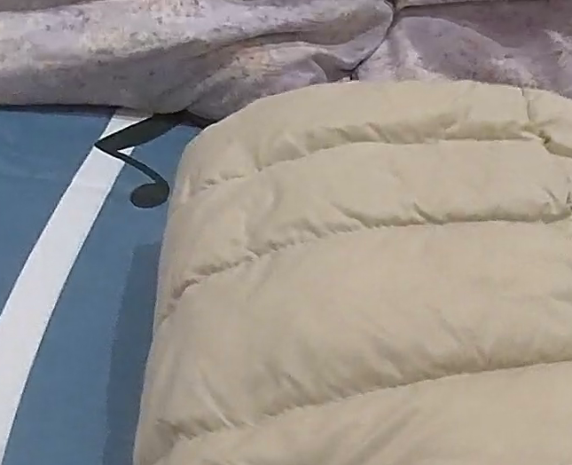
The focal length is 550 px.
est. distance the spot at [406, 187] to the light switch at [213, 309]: not visible
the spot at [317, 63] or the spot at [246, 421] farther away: the spot at [317, 63]
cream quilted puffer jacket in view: yes
